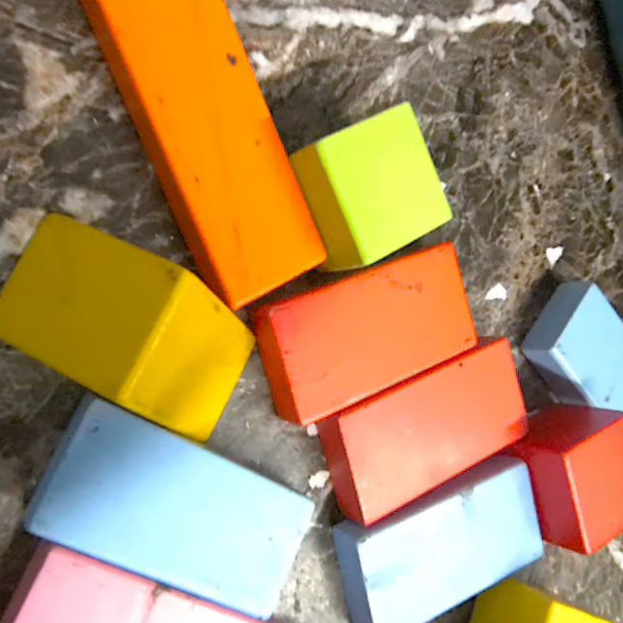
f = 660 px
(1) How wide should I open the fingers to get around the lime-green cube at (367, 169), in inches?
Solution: ~1.3 inches.
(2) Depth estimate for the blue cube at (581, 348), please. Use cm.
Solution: ~20.7 centimeters.
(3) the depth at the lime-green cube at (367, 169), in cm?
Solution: ~15.6 centimeters.
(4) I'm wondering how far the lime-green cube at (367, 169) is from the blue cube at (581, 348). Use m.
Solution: ~0.096 meters.
